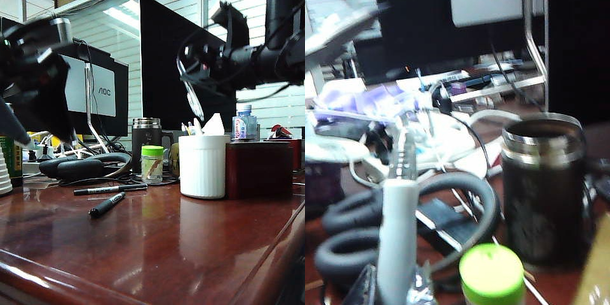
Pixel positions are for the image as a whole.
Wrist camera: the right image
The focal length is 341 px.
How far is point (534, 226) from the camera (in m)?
0.349
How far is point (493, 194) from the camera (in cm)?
42.3
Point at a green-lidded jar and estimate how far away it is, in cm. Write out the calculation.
Location: (494, 285)
Opposite edges: (461, 284), (524, 284)
Apparent span = 524 - 461 = 63 px
Actual span ~ 4.9 cm
Depth = focal length * actual span / apparent span = 341 * 4.9 / 63 = 26.5 cm
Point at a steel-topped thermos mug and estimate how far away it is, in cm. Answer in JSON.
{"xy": [542, 186], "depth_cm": 32.9}
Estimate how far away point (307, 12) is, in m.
2.286
